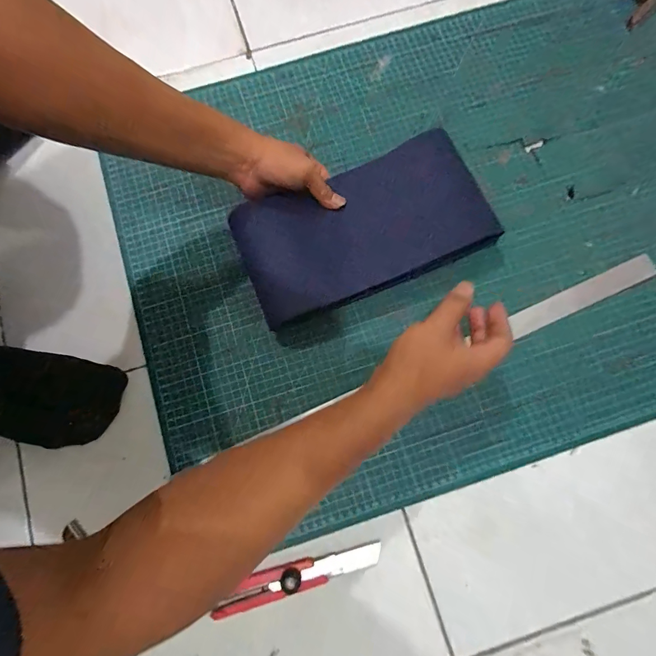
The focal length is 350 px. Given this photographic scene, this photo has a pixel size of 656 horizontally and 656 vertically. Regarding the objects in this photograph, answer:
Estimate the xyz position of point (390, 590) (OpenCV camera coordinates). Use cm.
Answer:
(6.7, 28.0, 37.5)

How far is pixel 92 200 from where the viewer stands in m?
0.53

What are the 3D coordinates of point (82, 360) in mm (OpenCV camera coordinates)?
(-286, 37, 411)

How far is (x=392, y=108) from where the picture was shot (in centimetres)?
48.7

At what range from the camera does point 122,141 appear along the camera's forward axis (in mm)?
313

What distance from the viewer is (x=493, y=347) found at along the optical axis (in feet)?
0.99

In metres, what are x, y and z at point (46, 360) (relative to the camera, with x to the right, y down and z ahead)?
(-0.318, 0.036, 0.398)

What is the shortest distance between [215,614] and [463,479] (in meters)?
0.30

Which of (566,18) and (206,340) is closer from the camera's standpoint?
(206,340)

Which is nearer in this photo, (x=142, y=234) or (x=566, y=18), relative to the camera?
(x=142, y=234)

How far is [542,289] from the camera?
436 mm

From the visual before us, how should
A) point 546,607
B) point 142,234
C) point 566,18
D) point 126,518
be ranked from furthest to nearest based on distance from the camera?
point 566,18 → point 142,234 → point 546,607 → point 126,518

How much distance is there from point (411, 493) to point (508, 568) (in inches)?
4.78

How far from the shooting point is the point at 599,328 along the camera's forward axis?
0.42 meters

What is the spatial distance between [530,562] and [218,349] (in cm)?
41.5

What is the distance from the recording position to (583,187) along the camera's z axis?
1.507 ft

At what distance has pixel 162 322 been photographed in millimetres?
432

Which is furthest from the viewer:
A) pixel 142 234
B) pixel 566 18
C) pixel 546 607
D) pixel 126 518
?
pixel 566 18

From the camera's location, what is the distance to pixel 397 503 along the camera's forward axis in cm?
39.1

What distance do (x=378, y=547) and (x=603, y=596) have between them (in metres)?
0.23

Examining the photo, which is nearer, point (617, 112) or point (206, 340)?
point (206, 340)

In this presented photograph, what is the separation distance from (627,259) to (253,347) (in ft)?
1.55

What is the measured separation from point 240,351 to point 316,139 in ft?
1.00
